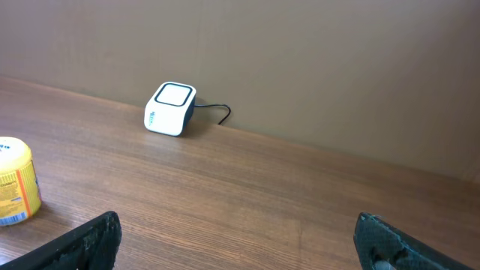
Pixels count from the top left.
### I need to know whether the barcode is less than 20 cm from the hand's fingertips. Yes or no?
No.

